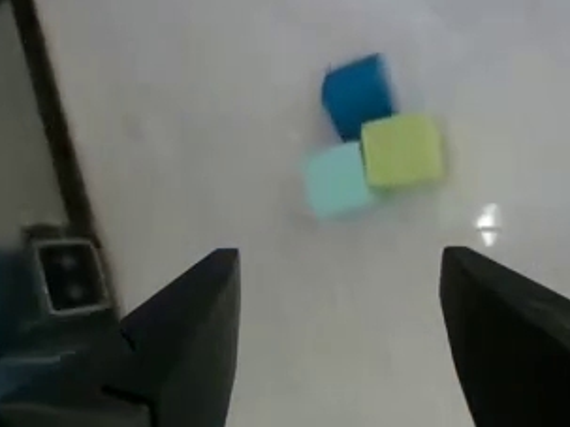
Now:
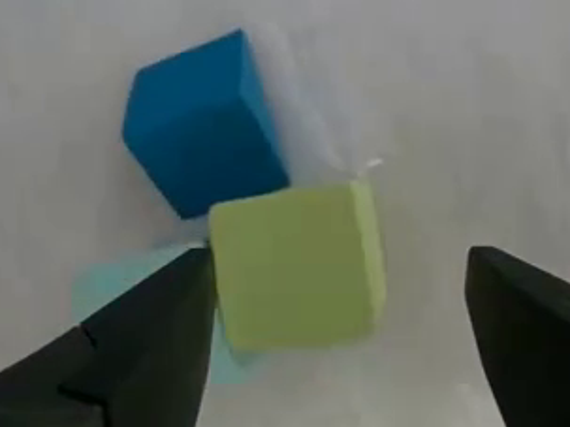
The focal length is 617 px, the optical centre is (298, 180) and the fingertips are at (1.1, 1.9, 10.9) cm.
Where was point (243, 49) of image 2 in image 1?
[378, 62]
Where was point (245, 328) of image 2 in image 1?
[376, 175]
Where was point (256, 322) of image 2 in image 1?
[385, 168]
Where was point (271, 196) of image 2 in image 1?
[390, 119]
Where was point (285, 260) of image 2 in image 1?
[397, 141]
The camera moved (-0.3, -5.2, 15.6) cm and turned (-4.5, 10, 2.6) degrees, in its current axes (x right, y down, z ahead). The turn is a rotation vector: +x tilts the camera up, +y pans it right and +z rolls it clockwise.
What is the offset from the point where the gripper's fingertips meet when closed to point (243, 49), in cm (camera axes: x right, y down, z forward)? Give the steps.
Match in image 1: (378, 62)
Lens distortion: small
Corrected for the turn = (378, 62) rotated by (4.5, -10, -2.6) degrees = (264, 11)
Disparity in y = 11 - 49 = -38 px
Pixels from centre = 11 - 180 = -169 px
Depth = (focal length × move down - pixels from centre × move ahead) / disparity = (617 × (-5.2) - (-169) × 15.6) / (-38) = (-3208.4 - (-2636.4)) / (-38) = -572 / (-38) = 15.1 cm
Right of the camera = (x - centre x) × depth / focal length = (243 - 298) × 15.1 / 617 = -1.3 cm
Down from the camera = (y - centre y) × depth / focal length = (49 - 180) × 15.1 / 617 = -3.2 cm
From the fingertips = (right, down, depth) - fingertips = (-1.3, -3.2, 15.1) - (1.1, 1.9, 10.9) = (-2.4, -5.1, 4.2) cm
Between the fingers? no
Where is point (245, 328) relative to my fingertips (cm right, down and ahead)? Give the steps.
Match in image 1: (376, 175)
Lens distortion: small
Corrected for the turn = (376, 175) rotated by (4.5, -10, -2.6) degrees = (267, 125)
Disparity in y = 125 - 328 = -203 px
Pixels from centre = 125 - 180 = -55 px
Depth = (focal length × move down - pixels from centre × move ahead) / disparity = (617 × (-5.2) - (-55) × 15.6) / (-203) = (-3208.4 - (-858)) / (-203) = -2350.4 / (-203) = 11.6 cm
Right of the camera = (x - centre x) × depth / focal length = (245 - 298) × 11.6 / 617 = -1.0 cm
Down from the camera = (y - centre y) × depth / focal length = (328 - 180) × 11.6 / 617 = 2.8 cm
From the fingertips = (right, down, depth) - fingertips = (-1.0, 2.8, 11.6) - (1.1, 1.9, 10.9) = (-2.1, 0.9, 0.7) cm
Between the fingers? maybe
